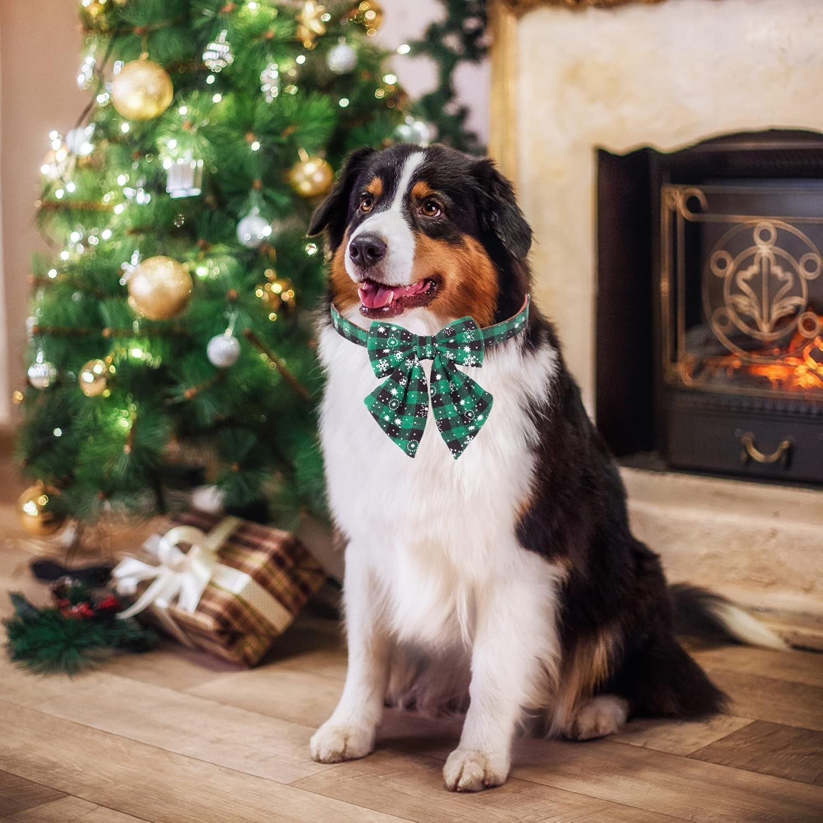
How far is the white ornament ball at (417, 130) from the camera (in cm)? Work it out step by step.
Opposite edges: (398, 124), (433, 140)
Actual span ≈ 9.3 cm
Span in the image = √((433 - 398)² + (140 - 124)²) = 38 px
Focal length ≈ 1080 px
Depth = focal length · actual span / span in the image = 1080 · 9.3 / 38 = 264.3 cm
